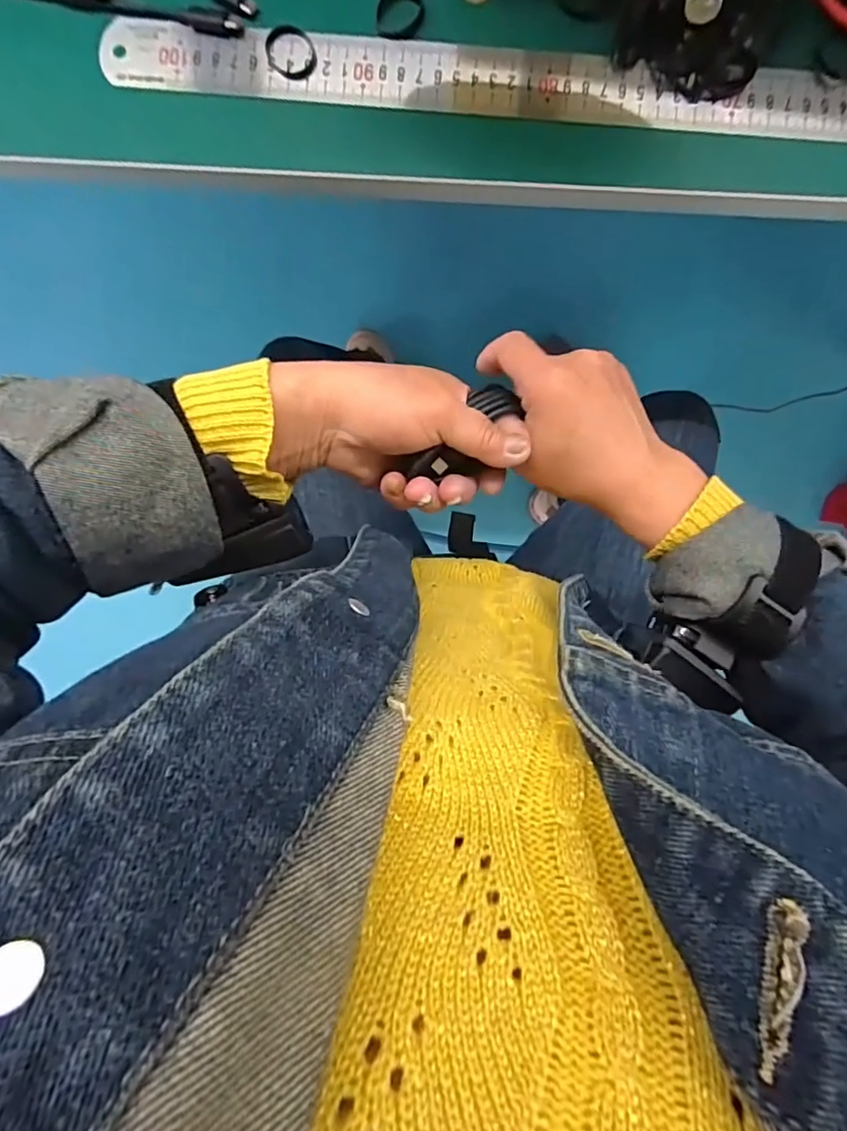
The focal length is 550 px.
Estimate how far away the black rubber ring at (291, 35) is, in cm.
29.6
